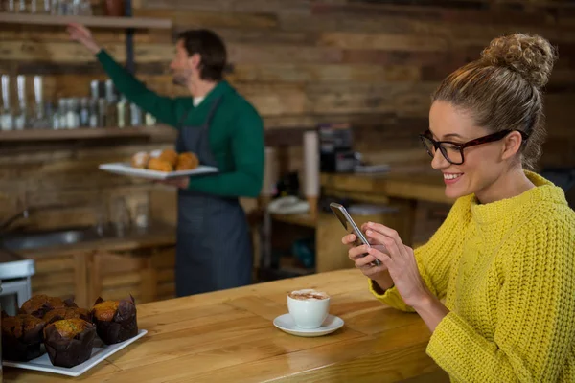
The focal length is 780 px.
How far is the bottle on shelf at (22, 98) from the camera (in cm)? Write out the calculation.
Edge pixels: (23, 74), (21, 129)
Physical size ~ 27.6 cm
Apparent size = sqrt((23 - 21)**2 + (129 - 74)**2) = 55 px
Depth = focal length * physical size / apparent size = 780 * 27.6 / 55 = 391.4 cm
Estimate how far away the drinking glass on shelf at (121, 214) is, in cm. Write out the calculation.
Edge pixels: (119, 196), (122, 236)
Physical size ~ 22.1 cm
Apparent size = sqrt((122 - 119)**2 + (236 - 196)**2) = 40 px
Depth = focal length * physical size / apparent size = 780 * 22.1 / 40 = 430.9 cm
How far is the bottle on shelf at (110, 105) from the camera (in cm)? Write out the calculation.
Edge pixels: (110, 79), (111, 126)
Physical size ~ 25.5 cm
Apparent size = sqrt((111 - 110)**2 + (126 - 79)**2) = 47 px
Depth = focal length * physical size / apparent size = 780 * 25.5 / 47 = 423.2 cm
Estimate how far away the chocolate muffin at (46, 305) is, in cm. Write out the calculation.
Edge pixels: (18, 313), (68, 304)
Physical size ~ 11.8 cm
Apparent size = sqrt((68 - 18)**2 + (313 - 304)**2) = 51 px
Depth = focal length * physical size / apparent size = 780 * 11.8 / 51 = 180.5 cm
